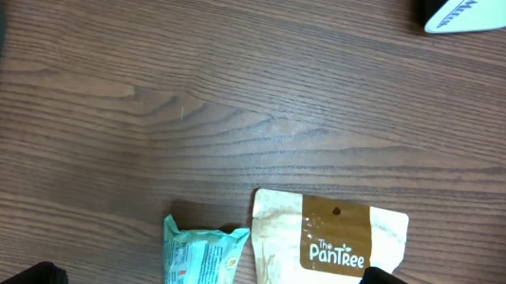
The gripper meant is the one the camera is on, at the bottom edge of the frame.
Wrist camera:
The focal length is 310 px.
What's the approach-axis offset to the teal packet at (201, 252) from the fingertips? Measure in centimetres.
Approximately 13.8 centimeters.
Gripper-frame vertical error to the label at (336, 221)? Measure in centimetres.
Down by 9.3 centimeters.
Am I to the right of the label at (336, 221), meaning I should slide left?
No.
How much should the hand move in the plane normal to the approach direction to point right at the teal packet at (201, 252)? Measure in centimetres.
Left by 0.7 centimeters, down by 10.7 centimeters.
